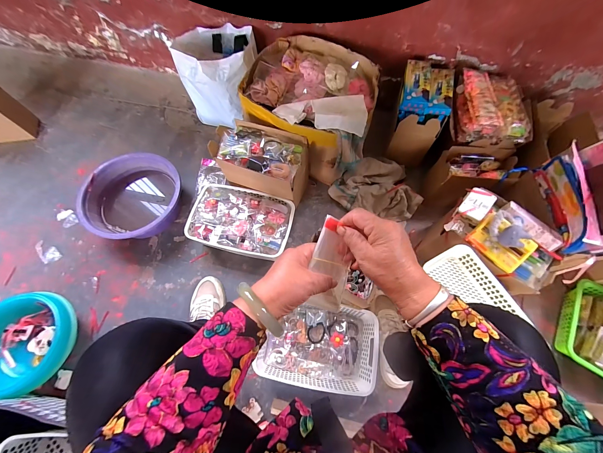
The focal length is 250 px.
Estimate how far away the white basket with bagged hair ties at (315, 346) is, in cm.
66.7
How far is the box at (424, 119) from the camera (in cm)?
84.3
